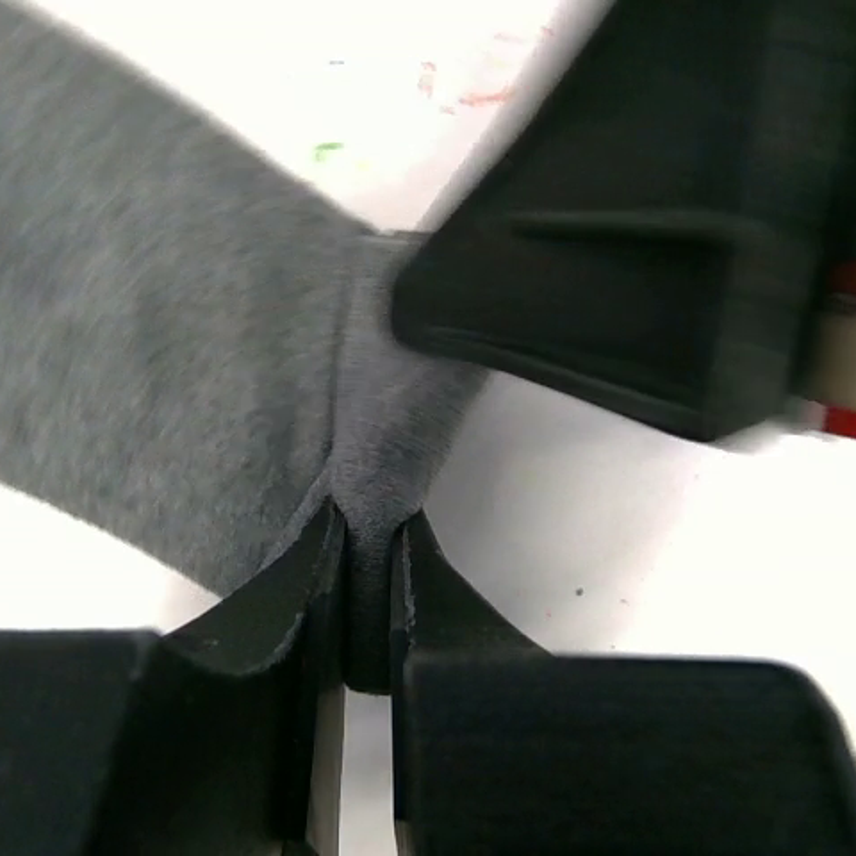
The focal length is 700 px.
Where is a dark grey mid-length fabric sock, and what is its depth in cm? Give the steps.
Position in the image: (93, 298)
Opposite edges: (25, 491), (201, 119)
Size in pixels = √((201 − 25)² + (491 − 119)²) = 412 px
True size ≈ 8.9 cm
Depth = focal length × true size / size in pixels = 700 × 8.9 / 412 = 15.1 cm
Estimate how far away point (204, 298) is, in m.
0.153
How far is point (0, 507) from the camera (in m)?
0.145
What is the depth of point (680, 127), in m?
0.087
